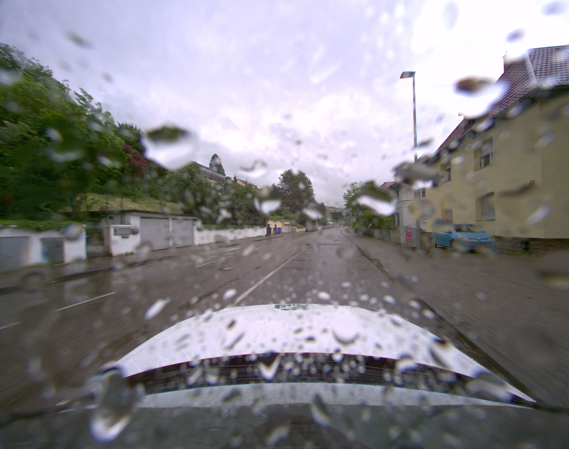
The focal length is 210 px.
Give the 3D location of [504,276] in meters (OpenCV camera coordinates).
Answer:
(5.62, 1.37, 5.53)

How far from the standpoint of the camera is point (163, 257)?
37.3 ft

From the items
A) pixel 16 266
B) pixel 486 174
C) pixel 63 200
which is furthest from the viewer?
pixel 486 174

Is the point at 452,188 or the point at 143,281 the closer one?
the point at 143,281

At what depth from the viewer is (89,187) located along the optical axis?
12200 mm

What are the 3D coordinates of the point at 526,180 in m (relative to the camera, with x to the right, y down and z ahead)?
(10.71, -1.92, 9.56)

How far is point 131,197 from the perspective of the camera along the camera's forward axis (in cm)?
2648

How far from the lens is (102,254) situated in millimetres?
10862

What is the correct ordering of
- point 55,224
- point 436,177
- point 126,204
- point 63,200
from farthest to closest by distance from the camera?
point 126,204 → point 436,177 → point 63,200 → point 55,224

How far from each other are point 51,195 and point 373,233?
80.8 feet

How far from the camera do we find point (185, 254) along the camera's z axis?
520 inches

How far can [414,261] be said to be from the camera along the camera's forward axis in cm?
839

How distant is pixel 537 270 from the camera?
6.38 metres

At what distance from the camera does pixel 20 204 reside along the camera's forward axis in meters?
8.24

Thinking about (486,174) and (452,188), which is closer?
(486,174)

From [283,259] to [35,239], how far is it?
31.9ft

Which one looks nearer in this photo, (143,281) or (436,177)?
(143,281)

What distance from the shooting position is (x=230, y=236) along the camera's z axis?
78.1ft

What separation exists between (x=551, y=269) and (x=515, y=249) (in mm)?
4881

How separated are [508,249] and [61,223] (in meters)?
20.8

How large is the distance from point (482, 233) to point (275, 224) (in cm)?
3939

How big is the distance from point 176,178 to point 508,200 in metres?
27.2

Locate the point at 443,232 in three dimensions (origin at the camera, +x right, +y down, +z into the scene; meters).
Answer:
(8.67, 0.49, 11.87)
